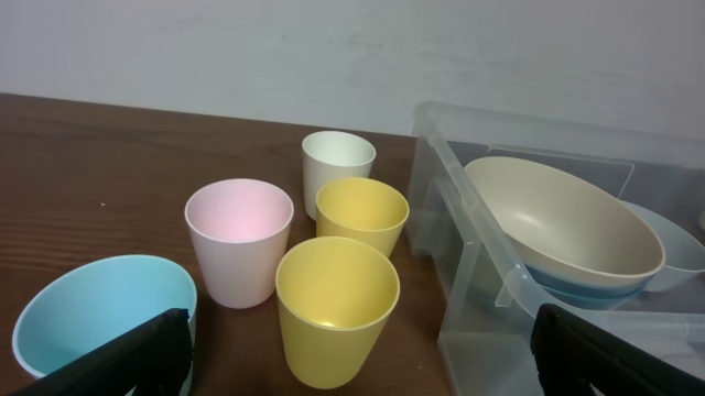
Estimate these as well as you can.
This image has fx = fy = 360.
Question: Must the blue cup at 118,290 go left or right to be in the horizontal centre of the picture?
Answer: right

Question: Should the gripper move right or left so that it ends up farther from the white cup at 338,153?
Answer: right

Question: As seen in the frame, on which horizontal side of the pink cup at 238,212 are the fingertips?
Answer: right

